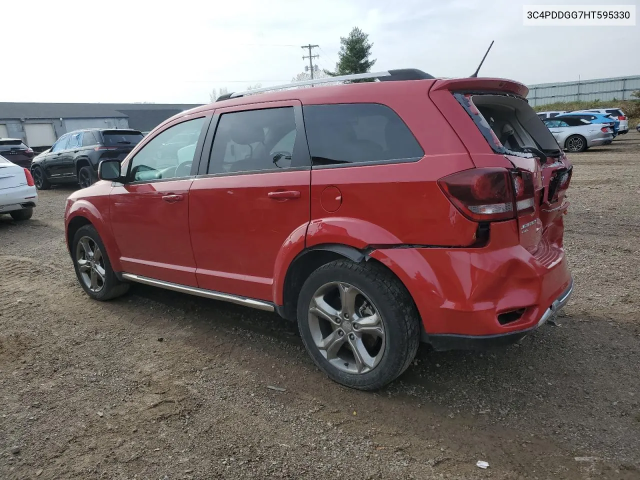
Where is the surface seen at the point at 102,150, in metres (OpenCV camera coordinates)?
(-5.93, -2.43, 12.97)

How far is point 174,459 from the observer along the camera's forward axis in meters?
2.42

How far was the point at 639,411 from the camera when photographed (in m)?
2.61

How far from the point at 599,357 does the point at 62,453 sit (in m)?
3.35

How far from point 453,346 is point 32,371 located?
293 centimetres

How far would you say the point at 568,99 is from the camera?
41.2m

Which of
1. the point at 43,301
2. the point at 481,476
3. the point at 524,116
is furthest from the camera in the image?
the point at 43,301

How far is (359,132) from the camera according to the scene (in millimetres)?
2842

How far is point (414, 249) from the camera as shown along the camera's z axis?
100 inches

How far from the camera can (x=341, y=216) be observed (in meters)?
2.79

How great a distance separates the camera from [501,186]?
2.39 m

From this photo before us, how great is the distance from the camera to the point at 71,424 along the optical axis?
2.75 m

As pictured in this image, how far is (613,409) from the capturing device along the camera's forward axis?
2652 millimetres

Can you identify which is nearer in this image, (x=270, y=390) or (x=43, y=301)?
(x=270, y=390)

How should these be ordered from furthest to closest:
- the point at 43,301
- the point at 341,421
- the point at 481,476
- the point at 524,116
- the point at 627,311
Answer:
the point at 43,301 > the point at 627,311 > the point at 524,116 > the point at 341,421 > the point at 481,476

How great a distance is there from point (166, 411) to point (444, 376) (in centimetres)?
174

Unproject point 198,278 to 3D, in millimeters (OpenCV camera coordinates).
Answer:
(-957, 305, 3738)

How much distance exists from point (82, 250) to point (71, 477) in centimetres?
308

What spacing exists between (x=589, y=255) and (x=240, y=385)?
4289mm

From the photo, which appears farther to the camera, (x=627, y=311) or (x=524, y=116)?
(x=627, y=311)

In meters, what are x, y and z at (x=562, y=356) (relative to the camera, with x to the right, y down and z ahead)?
(1.66, 0.80, 3.25)

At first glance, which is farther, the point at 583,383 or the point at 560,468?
the point at 583,383

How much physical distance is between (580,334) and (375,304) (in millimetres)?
1877
